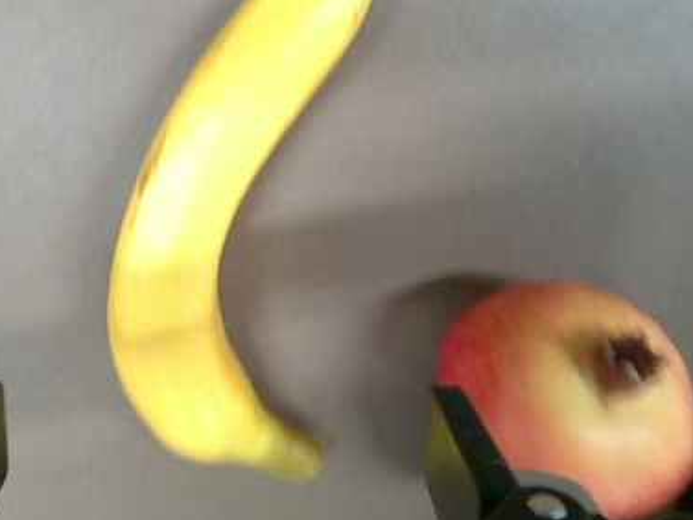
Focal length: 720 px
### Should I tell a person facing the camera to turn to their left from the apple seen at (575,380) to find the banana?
no

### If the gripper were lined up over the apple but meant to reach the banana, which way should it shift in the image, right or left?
left

